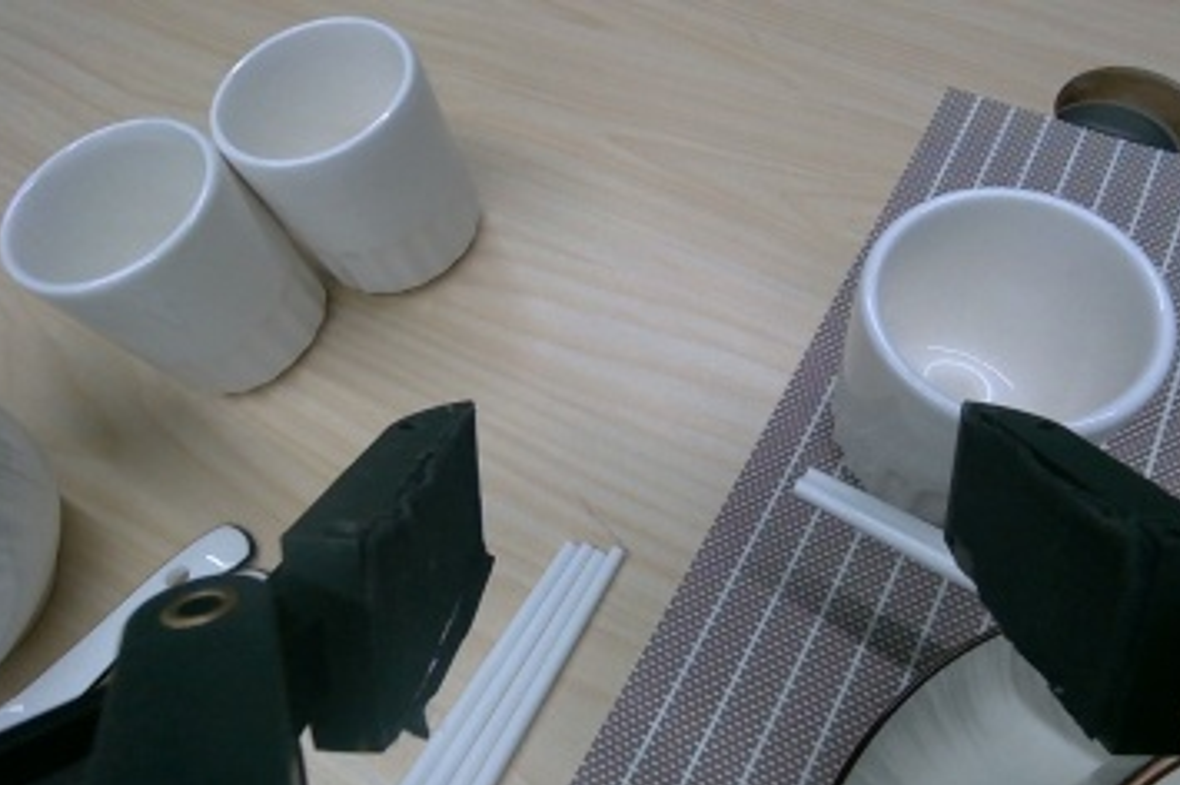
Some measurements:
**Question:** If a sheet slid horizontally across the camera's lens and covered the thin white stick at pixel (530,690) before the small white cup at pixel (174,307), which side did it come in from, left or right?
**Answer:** right

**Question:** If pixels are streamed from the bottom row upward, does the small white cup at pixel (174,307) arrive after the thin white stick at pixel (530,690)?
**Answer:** yes

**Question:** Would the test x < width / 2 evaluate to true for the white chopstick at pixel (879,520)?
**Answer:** no

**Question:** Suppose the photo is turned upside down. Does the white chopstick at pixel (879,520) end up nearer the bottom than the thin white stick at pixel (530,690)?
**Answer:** yes

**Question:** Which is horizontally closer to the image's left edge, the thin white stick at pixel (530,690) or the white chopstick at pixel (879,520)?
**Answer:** the thin white stick

